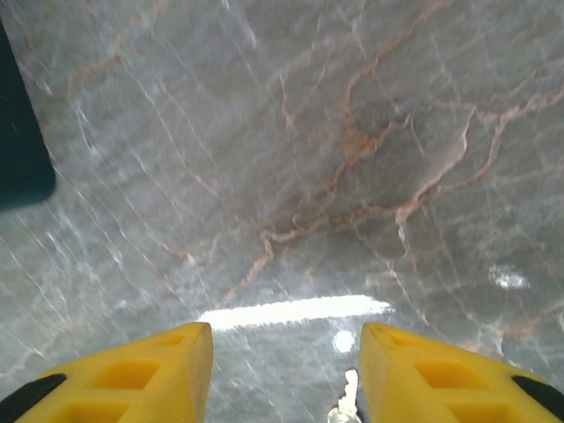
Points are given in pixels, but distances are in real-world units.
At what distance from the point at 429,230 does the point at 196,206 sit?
0.277 ft

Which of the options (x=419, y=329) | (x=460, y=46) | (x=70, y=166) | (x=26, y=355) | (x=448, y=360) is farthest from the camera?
(x=26, y=355)

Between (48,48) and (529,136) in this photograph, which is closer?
(529,136)

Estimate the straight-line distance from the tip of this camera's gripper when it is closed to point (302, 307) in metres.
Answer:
0.037

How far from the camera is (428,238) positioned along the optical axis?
11.3cm

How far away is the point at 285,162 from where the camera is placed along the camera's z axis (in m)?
0.120

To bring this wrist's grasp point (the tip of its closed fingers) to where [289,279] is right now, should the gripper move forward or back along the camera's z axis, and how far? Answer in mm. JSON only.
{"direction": "forward", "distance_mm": 36}

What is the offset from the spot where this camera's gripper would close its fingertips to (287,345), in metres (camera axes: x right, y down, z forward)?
(0.000, 0.019, 0.041)

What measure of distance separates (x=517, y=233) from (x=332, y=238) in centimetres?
5.8

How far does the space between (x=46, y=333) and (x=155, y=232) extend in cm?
8.8

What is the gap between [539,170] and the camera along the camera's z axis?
3.98 inches

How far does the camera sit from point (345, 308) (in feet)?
0.412

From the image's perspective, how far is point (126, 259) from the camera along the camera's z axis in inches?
5.76

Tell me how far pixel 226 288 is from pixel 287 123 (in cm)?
6.8

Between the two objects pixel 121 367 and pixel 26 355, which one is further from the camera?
pixel 26 355

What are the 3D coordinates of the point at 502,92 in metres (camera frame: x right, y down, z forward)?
(0.063, -0.034, 0.100)

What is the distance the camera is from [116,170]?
0.138 m

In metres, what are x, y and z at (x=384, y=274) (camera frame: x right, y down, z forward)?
(0.034, 0.023, 0.119)

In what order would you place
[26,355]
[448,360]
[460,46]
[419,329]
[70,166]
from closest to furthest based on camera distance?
[448,360], [460,46], [419,329], [70,166], [26,355]

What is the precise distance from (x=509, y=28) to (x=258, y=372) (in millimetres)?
146

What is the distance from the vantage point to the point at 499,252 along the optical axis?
109 millimetres

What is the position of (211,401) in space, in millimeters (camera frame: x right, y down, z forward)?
(-33, 85, 150)

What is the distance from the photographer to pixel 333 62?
110 mm

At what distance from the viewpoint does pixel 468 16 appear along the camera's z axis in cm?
9.8

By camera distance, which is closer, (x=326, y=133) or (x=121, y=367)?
(x=121, y=367)

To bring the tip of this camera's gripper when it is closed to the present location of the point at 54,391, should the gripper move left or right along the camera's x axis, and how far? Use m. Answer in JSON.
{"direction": "left", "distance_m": 0.041}

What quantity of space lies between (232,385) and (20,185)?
0.391 feet
